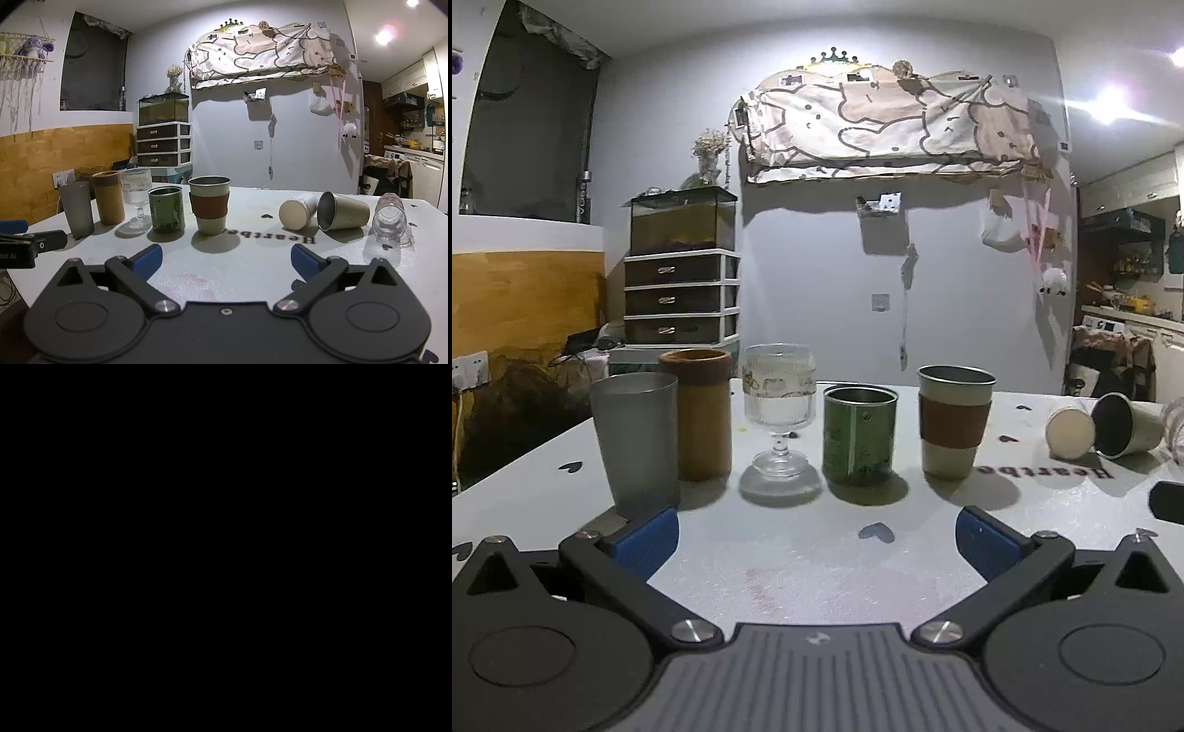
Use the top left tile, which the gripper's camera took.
1. Jaw opening for the cream cup at <295, 214> (centimetres)? Return JSON.
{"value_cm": 6.0}
2. Check which of the white table at <252, 201> and the steel cup at <346, 214> is farther from the camera. Return JSON.
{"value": "white table"}
3. Could you estimate how far the cream cup at <295, 214> is from the camera (centimetres)? Return JSON.
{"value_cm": 39.0}
